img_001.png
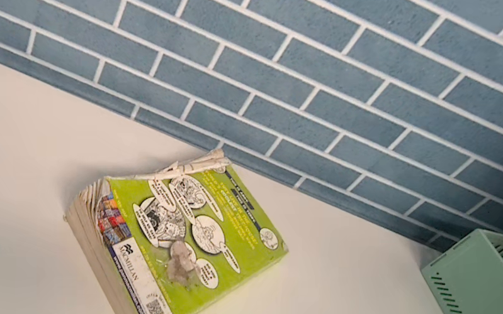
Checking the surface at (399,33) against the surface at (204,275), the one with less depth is the surface at (204,275).
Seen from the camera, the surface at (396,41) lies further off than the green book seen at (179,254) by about 5 inches.
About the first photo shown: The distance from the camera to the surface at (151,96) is 20 inches.
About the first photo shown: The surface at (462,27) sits 19 inches from the camera.
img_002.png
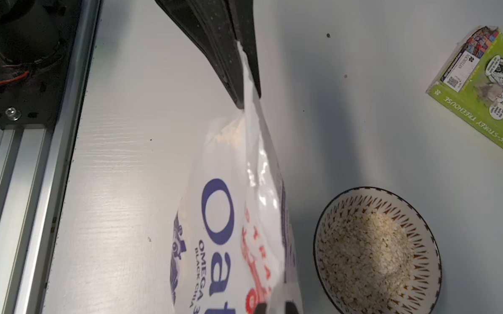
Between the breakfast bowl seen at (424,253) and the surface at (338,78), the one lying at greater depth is the surface at (338,78).
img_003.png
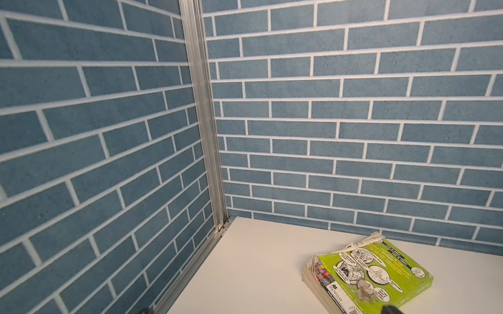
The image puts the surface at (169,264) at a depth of 20 inches.
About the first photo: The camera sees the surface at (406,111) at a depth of 22 inches.
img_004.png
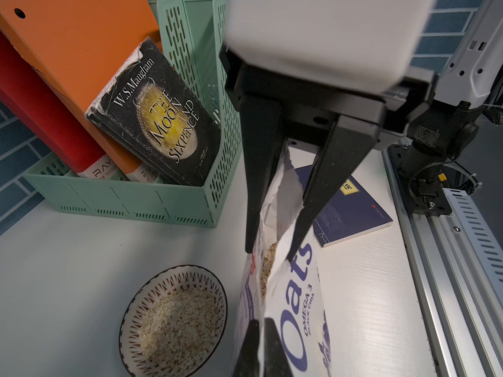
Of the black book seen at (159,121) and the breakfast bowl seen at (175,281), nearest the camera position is the breakfast bowl.
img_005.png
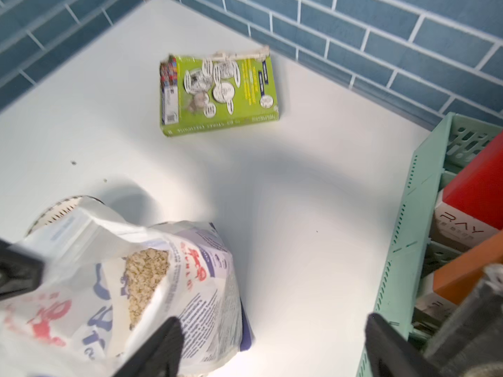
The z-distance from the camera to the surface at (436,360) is 7 inches.
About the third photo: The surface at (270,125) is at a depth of 22 inches.
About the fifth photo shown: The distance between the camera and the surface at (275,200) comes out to 14 inches.
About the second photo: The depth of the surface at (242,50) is 5 inches.
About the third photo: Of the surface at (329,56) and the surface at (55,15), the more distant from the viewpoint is the surface at (329,56).
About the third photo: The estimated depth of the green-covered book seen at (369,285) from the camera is 14 inches.
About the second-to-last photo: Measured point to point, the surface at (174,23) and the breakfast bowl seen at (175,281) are 15 inches apart.
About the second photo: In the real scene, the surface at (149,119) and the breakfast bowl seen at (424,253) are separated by 13 inches, point to point.
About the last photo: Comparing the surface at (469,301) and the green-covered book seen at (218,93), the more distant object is the green-covered book seen at (218,93).
